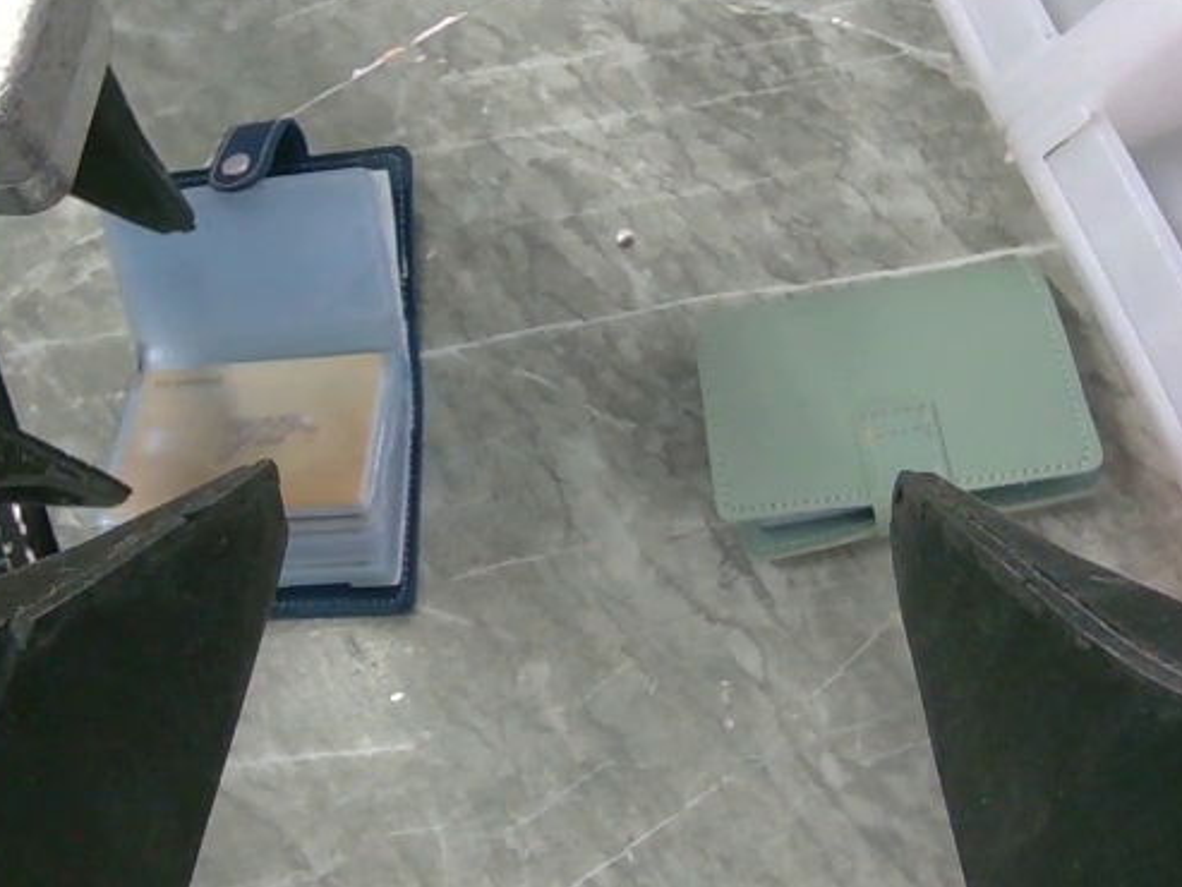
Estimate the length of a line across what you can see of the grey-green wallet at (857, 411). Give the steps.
True size ≈ 10.4 cm
Opposite edges: (708, 442), (1075, 367)
Size in the image = √((1075 − 708)² + (442 − 367)²) = 375 px
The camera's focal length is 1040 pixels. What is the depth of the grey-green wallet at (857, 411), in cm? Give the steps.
Depth = focal length × true size ÷ size in the image = 1040 × 10.4 ÷ 375 = 28.8 cm
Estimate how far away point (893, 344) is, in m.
0.305
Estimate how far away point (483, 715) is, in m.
0.318
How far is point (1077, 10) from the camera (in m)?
0.354
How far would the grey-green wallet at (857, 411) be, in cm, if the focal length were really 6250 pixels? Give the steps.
Depth = focal length × true size ÷ size in the image = 6250 × 10.4 ÷ 375 = 173.3 cm
